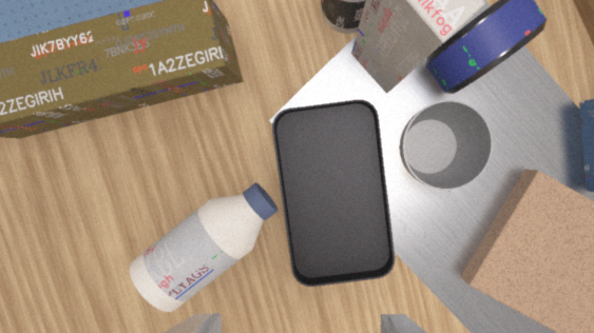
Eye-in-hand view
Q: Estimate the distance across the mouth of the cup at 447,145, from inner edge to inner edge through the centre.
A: about 2.5 inches
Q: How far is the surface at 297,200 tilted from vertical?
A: about 90°
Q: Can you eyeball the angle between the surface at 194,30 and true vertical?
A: about 90°
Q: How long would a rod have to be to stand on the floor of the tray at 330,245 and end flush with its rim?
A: about 0.9 inches
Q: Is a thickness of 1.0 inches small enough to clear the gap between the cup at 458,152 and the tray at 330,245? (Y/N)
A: N
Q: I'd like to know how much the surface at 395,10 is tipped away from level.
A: about 90°
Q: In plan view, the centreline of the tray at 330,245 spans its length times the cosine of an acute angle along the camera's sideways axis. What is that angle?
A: about 82°
